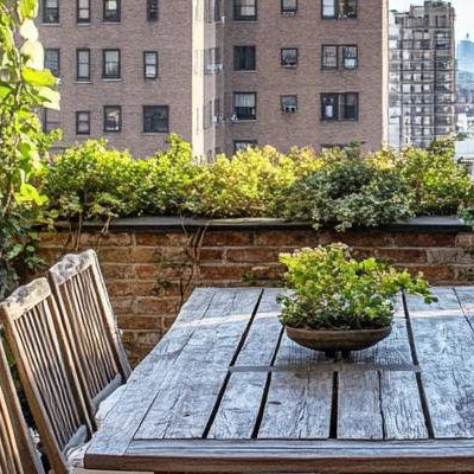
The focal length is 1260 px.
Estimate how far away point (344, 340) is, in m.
3.248
